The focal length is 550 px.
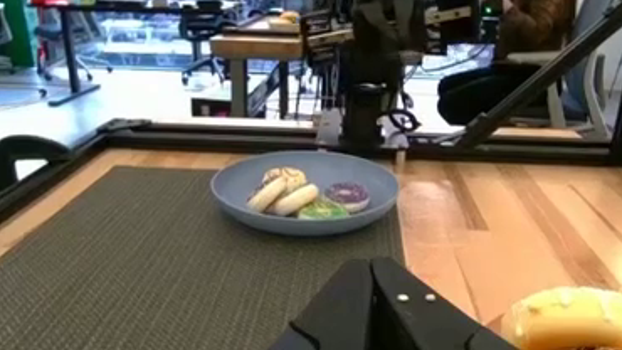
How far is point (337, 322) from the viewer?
0.250 feet

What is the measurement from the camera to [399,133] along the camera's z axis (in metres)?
0.791

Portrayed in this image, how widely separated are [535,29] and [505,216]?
2027 mm

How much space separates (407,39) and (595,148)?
399mm

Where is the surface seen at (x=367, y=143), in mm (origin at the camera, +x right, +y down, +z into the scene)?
(78, -42, 752)

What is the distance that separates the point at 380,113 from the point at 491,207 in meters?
0.210

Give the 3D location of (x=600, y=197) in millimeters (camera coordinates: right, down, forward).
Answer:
(349, 27, 645)

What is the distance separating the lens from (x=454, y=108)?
106.29 inches

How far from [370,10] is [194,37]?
373.6 cm

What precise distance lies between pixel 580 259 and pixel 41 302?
46.3 centimetres

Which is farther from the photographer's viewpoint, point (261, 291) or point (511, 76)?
point (511, 76)

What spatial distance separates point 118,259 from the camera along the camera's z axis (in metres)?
0.480

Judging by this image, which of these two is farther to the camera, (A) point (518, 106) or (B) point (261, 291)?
(A) point (518, 106)

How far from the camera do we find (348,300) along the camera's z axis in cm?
8.4

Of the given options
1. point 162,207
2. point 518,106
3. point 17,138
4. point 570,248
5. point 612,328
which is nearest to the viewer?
point 612,328

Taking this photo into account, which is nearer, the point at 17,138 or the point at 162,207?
the point at 162,207

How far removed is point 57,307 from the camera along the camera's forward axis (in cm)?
41.1

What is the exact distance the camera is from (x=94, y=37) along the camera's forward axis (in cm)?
461.7

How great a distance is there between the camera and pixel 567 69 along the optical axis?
71.4cm

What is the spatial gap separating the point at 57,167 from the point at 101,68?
452.1 cm

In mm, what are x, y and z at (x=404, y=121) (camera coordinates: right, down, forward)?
(136, -76, 790)

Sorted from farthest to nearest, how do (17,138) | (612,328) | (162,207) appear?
(17,138), (162,207), (612,328)

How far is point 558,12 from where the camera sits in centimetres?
227.5
